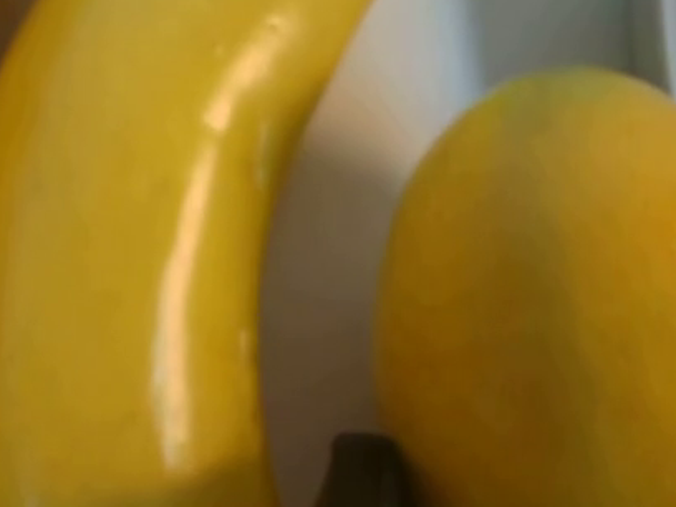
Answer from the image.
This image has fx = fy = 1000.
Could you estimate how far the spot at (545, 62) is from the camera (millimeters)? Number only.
153
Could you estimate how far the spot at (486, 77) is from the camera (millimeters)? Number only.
151
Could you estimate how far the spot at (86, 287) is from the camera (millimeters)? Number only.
103
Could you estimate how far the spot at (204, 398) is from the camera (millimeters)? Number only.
106
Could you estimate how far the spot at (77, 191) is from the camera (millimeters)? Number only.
104
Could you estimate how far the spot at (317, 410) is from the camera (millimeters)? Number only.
142
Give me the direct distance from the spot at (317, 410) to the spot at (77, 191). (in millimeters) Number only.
53
